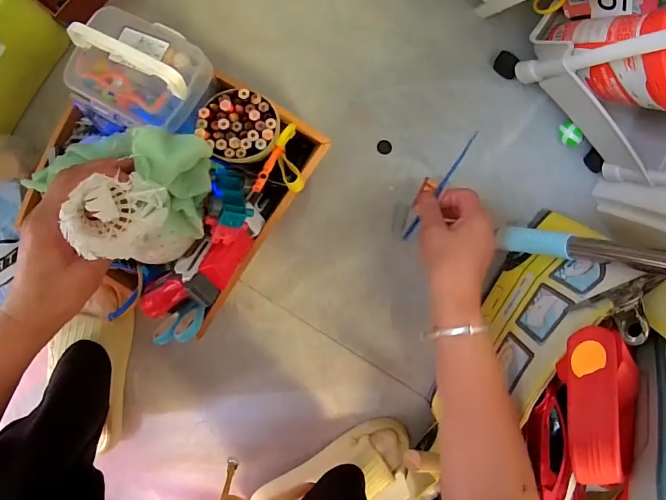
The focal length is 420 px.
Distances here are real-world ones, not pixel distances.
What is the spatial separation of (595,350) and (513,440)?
92mm

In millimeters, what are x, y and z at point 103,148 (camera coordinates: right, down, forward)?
(-169, -83, 278)

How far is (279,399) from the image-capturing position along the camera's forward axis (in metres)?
0.502

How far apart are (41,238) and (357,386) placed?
1.329 ft

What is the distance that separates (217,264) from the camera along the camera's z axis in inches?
12.79

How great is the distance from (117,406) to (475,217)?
456 mm

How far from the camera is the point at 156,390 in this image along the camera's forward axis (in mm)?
478

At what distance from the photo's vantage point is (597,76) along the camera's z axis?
346 millimetres

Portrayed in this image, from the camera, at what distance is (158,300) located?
344 millimetres

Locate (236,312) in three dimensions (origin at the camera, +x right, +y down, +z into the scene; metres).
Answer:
(-0.110, 0.070, 0.465)

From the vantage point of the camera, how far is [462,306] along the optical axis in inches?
12.65

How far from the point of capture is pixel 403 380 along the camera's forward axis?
1.693 ft

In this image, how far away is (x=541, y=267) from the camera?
1.356 feet

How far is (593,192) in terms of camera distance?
1.646ft

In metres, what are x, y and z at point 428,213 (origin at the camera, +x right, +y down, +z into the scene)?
(0.087, -0.034, 0.376)

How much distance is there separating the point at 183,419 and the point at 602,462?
1.577 feet

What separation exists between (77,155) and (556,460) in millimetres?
483

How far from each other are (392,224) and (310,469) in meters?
0.337
